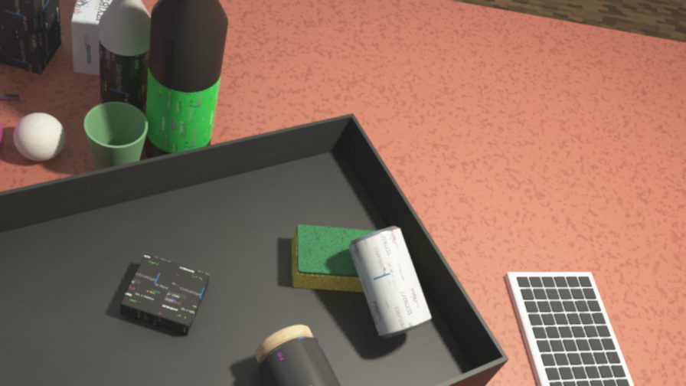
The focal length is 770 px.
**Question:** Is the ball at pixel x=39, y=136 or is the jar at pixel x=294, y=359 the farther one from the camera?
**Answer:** the ball

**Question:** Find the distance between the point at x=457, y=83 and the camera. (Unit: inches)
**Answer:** 50.9 inches

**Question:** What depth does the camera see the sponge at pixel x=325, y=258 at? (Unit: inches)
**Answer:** 38.0 inches

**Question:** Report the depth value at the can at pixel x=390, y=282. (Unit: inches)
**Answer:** 35.5 inches

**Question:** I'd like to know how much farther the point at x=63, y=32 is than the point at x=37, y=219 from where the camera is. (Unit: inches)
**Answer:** 8.5 inches

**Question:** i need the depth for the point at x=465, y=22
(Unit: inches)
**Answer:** 55.1 inches

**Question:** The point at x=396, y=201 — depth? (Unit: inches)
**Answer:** 40.5 inches

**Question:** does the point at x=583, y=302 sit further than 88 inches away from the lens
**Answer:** no

